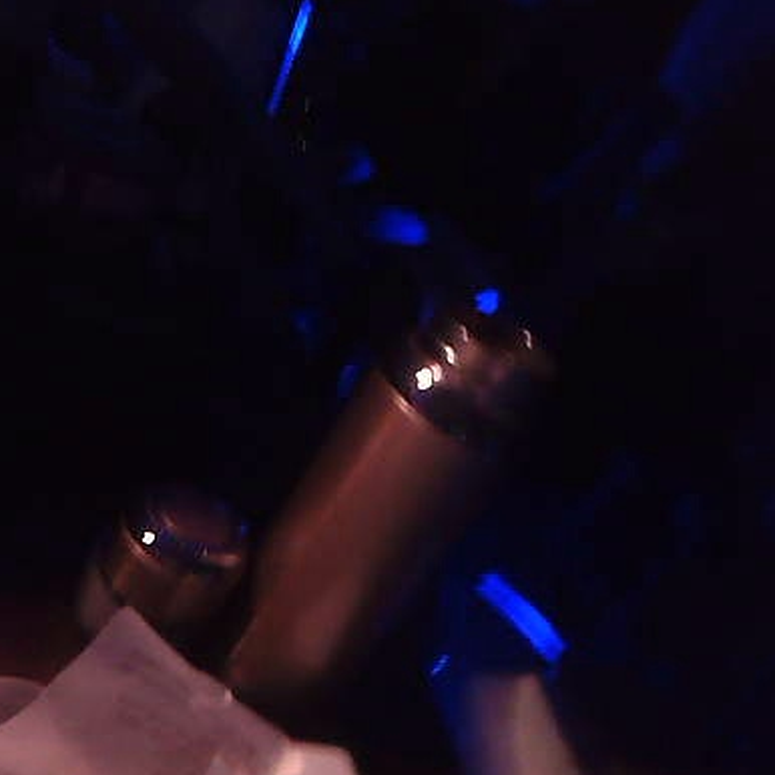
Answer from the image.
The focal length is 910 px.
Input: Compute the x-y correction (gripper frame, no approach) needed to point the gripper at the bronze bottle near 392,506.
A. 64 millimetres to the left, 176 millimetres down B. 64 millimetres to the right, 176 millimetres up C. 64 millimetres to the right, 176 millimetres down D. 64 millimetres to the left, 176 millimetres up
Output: C
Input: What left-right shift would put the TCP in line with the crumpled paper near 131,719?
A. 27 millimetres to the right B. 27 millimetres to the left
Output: B
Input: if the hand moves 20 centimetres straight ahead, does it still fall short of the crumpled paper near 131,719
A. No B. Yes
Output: A
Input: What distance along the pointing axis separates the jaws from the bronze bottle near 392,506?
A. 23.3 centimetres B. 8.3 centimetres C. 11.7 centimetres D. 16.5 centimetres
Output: A
